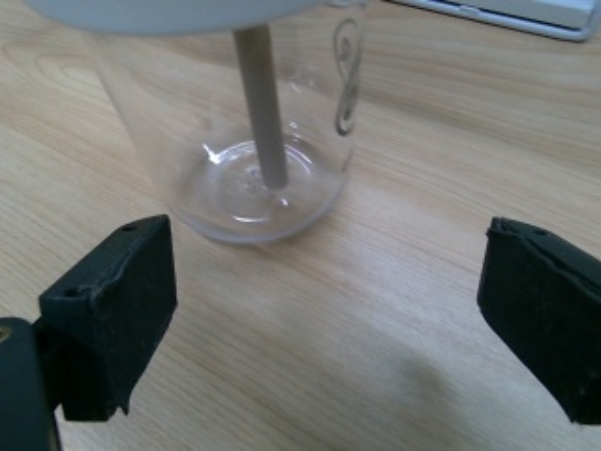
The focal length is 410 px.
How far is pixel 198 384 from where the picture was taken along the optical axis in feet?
0.391

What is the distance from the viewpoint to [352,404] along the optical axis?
114 millimetres

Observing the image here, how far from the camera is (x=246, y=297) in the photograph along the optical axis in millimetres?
135

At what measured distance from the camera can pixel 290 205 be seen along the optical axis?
0.148 m

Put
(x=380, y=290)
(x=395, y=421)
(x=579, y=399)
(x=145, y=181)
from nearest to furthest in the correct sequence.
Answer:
(x=579, y=399) → (x=395, y=421) → (x=380, y=290) → (x=145, y=181)

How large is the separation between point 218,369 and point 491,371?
79 mm

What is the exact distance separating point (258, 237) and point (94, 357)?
0.263ft

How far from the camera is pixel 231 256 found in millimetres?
145

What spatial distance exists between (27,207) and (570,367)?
184mm

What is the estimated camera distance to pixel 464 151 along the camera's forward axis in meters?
0.168

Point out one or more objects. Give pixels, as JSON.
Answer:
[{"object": "stick", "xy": [261, 104]}]

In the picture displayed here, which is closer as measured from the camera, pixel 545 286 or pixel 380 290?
pixel 545 286

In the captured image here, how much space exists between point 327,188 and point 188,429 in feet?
0.302

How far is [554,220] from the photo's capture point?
0.480ft

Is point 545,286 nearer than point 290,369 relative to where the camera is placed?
Yes

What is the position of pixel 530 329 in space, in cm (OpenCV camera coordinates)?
(4.4, 2.0, 7.8)

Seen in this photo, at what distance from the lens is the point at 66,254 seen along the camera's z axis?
148 mm

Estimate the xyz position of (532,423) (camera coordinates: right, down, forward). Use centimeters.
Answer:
(6.2, 5.3, 10.9)
